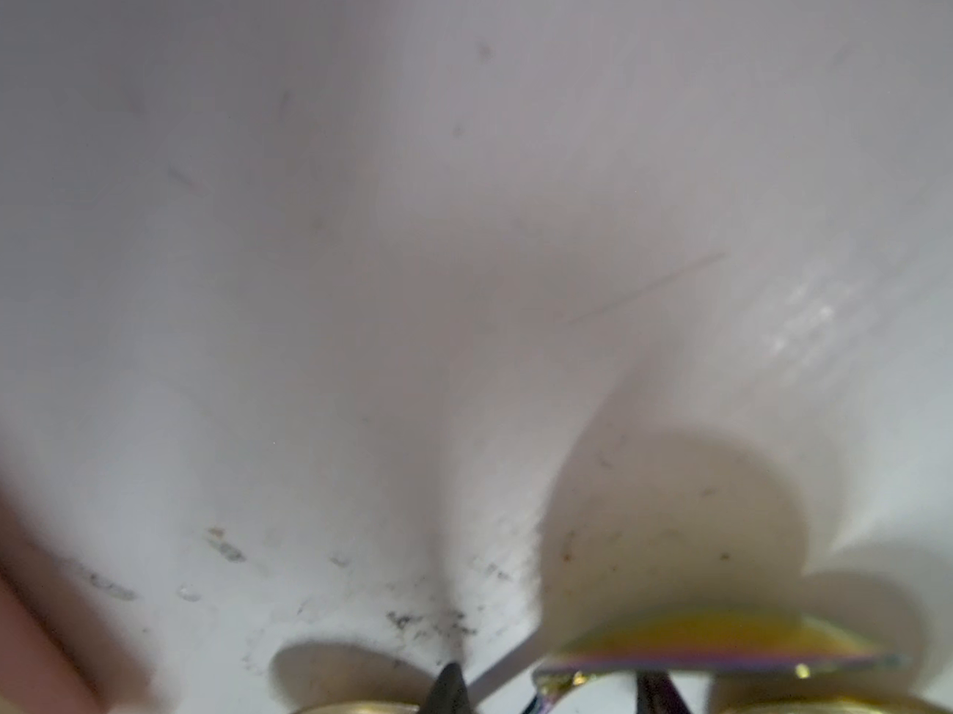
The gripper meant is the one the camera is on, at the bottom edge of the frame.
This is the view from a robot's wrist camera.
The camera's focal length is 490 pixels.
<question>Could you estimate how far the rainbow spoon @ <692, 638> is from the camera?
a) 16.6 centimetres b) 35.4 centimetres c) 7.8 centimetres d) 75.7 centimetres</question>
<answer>c) 7.8 centimetres</answer>
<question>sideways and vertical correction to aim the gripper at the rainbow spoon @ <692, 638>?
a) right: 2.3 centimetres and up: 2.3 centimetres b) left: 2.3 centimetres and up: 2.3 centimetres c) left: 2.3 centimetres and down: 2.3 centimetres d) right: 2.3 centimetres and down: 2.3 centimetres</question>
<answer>a) right: 2.3 centimetres and up: 2.3 centimetres</answer>
